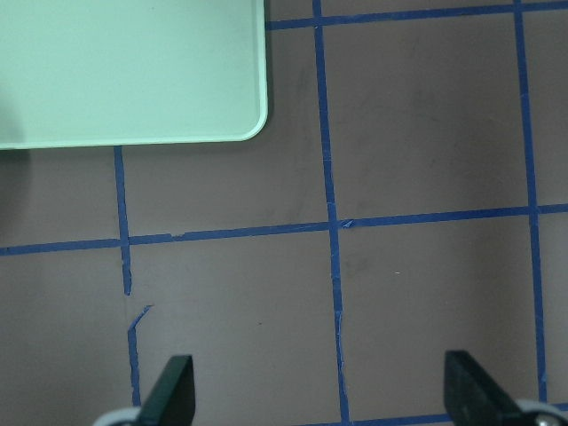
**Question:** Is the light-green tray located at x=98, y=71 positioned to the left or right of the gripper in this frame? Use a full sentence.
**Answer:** In the photo, the light-green tray located at x=98, y=71 is found to the left of the gripper.

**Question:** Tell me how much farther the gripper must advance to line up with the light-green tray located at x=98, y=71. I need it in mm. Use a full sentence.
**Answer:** The forward distance from the fingertips along the approach axis to the light-green tray located at x=98, y=71 is 334 mm.

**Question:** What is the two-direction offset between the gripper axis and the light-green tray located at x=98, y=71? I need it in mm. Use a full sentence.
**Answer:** In the gripper frame, pointing the fingers straight at the light-green tray located at x=98, y=71 calls for a shift of 232 mm left and 189 mm up.

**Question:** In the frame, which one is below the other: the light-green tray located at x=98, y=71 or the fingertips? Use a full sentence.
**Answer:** In the frame, the fingertips are below the light-green tray located at x=98, y=71.

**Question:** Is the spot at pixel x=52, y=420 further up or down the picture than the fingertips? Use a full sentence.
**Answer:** The spot at pixel x=52, y=420 is further down in the picture.

